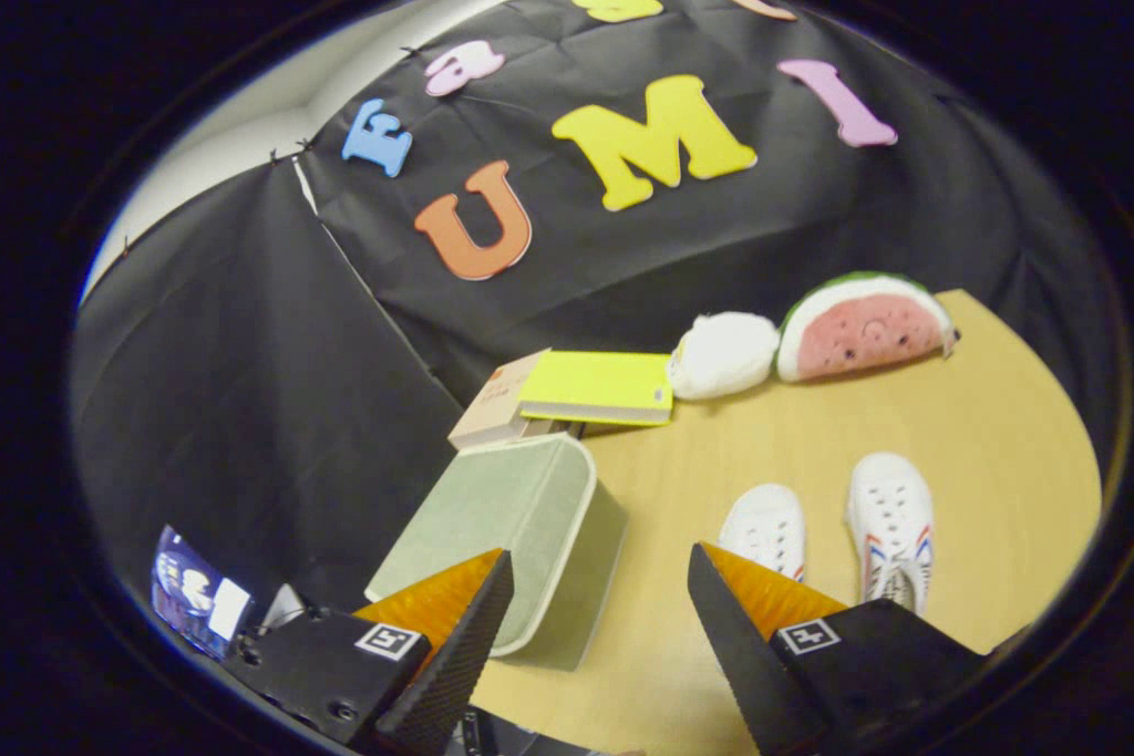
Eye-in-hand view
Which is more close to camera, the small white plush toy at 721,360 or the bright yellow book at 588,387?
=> The small white plush toy
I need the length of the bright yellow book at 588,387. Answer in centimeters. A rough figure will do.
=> 24 cm
